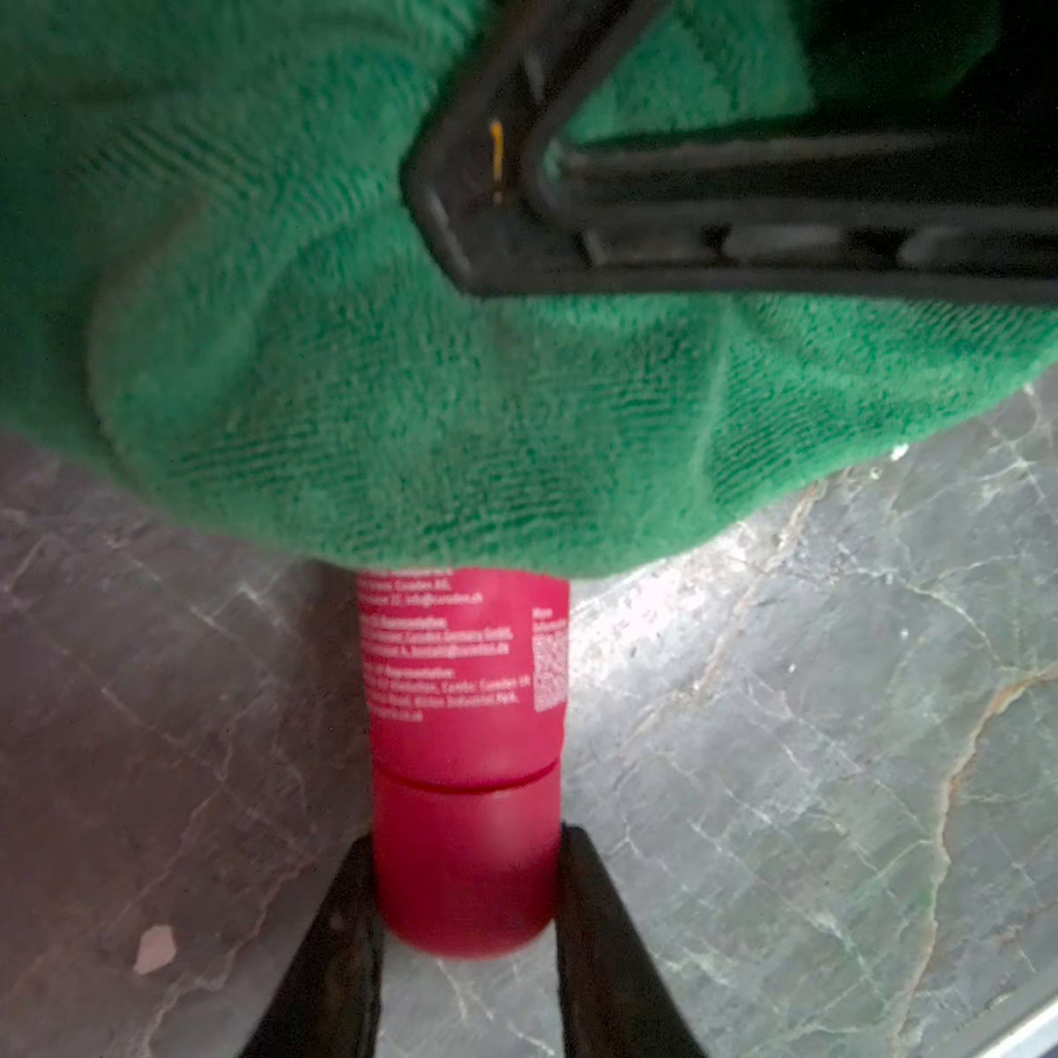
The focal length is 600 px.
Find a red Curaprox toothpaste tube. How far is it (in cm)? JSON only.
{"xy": [465, 633], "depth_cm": 7.6}
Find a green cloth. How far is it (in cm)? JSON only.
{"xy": [77, 204], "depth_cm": 7.4}
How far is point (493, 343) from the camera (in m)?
0.07
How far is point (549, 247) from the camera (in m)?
0.07
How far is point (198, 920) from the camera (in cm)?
10.3
